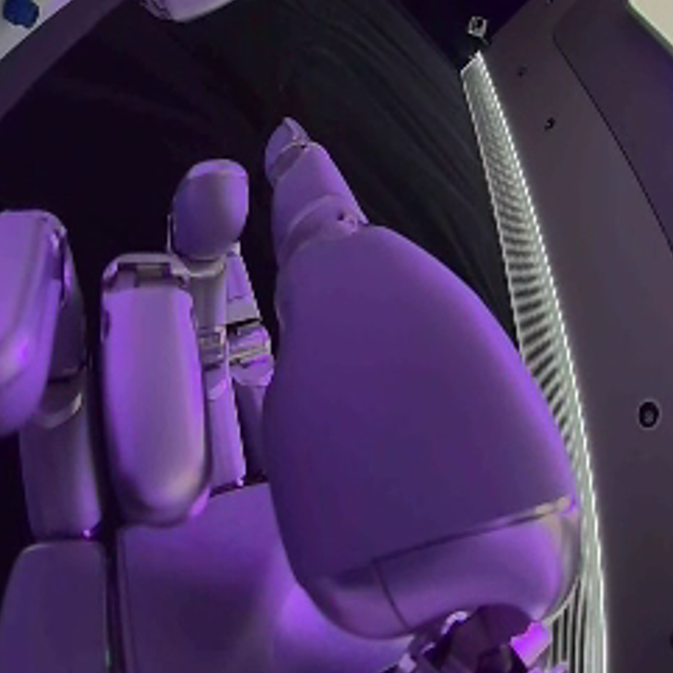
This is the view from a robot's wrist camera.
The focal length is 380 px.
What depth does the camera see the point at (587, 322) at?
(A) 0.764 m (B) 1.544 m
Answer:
B
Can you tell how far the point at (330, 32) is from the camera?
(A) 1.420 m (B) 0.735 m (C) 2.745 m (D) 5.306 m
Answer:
A
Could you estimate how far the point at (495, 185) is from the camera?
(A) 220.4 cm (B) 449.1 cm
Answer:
A
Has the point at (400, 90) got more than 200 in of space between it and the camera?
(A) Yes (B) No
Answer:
B
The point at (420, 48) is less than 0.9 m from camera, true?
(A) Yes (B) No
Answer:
B
